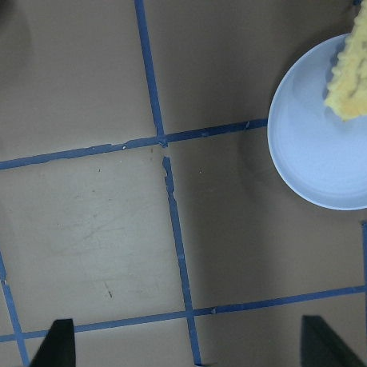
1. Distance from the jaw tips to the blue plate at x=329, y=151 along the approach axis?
0.297 meters
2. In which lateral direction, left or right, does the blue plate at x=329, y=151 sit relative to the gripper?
right
